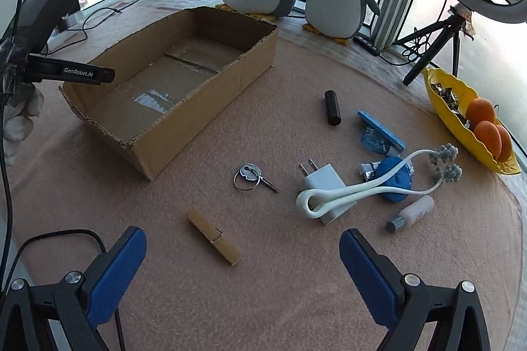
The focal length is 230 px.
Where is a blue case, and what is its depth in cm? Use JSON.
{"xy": [380, 131], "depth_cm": 24.7}
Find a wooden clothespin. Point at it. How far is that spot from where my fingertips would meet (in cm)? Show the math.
Where the fingertips would meet: at (243, 226), depth ≈ 12.9 cm
Wooden clothespin: at (213, 241), depth ≈ 18.2 cm
Forward = object depth − fingertip depth = 18.2 − 12.9 = 5.3 cm
Right of the fingertips ≈ -2.4 cm
Down from the fingertips ≈ 2.8 cm
Distance = √(forward² + right² + down²) = √(5.3² + (-2.4)² + 2.8²) = 6.5 cm
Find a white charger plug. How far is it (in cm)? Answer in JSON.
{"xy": [329, 181], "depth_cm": 20.2}
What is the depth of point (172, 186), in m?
0.218
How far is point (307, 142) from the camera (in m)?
0.254
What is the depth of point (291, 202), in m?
0.214
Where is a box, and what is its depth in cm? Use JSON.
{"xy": [203, 112], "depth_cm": 23.2}
